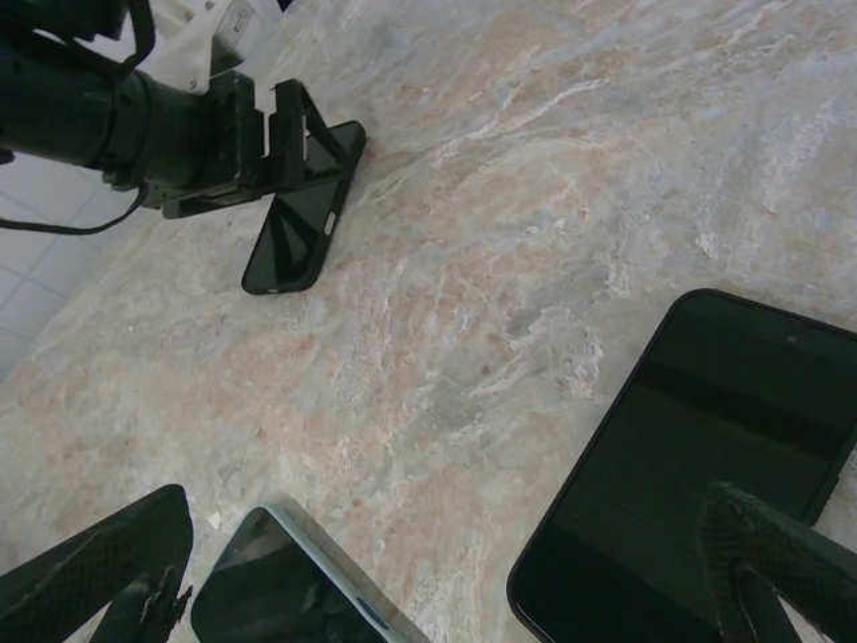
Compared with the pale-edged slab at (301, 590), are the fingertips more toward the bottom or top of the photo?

Top

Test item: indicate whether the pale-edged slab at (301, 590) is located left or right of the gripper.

left

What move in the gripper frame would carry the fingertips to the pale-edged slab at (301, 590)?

6.6 centimeters to the left, 14.9 centimeters down, 9.5 centimeters forward

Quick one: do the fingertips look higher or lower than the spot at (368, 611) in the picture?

Higher

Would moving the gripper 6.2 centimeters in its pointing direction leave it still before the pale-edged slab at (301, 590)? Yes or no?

Yes

